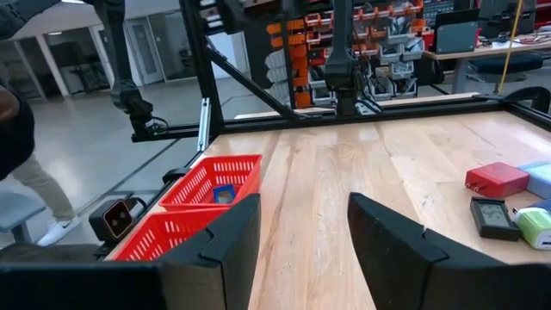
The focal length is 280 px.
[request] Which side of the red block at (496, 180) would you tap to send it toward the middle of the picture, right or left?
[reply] right
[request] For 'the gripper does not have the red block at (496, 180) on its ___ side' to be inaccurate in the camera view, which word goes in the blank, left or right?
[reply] right
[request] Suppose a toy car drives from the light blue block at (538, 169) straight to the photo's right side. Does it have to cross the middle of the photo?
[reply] no
